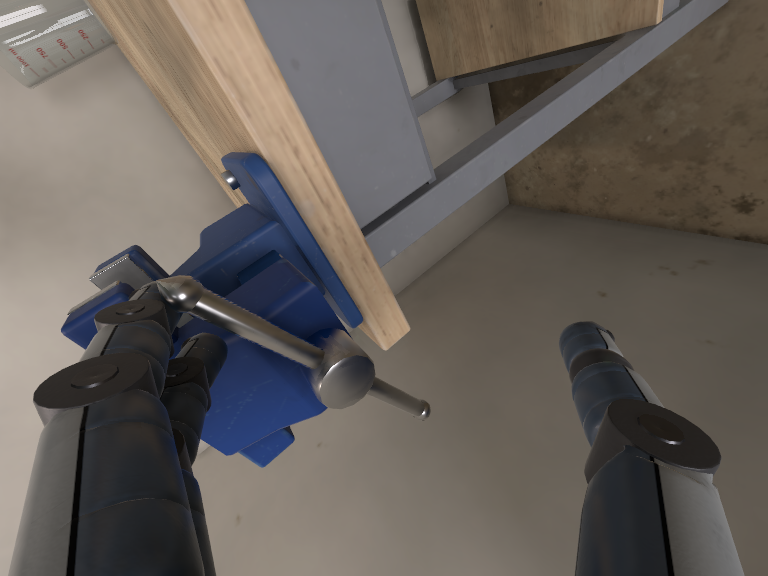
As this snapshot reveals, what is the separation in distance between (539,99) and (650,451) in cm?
50.8

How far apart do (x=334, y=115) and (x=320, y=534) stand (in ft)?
2.48

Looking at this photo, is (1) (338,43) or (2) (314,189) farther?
(1) (338,43)

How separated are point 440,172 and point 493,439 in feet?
1.80

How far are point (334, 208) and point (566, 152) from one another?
3.315 ft

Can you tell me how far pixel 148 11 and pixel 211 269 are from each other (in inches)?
6.81

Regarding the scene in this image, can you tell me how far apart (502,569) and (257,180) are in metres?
0.66

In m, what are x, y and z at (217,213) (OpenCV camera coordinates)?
(-0.393, -0.176, 0.754)

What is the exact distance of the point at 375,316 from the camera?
12.00 inches

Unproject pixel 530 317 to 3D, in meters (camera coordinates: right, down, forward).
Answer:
(0.388, 0.078, 0.845)

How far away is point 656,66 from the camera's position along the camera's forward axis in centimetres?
70.1

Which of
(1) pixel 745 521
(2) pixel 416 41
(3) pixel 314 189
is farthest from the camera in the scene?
(2) pixel 416 41

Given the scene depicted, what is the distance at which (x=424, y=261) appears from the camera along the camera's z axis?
115.7 centimetres

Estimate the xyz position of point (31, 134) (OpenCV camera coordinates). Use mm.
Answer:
(-618, -269, 560)

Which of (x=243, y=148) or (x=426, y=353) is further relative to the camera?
(x=426, y=353)

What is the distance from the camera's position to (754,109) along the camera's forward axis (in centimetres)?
62.9

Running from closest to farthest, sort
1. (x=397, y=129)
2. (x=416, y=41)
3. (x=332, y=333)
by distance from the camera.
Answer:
(x=332, y=333)
(x=397, y=129)
(x=416, y=41)

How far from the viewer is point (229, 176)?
27.8cm

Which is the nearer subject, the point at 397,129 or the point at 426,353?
the point at 397,129

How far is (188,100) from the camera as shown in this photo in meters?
0.32

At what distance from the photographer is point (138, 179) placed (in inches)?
25.87

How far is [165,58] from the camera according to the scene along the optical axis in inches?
10.62

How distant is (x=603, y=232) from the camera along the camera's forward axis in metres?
0.97
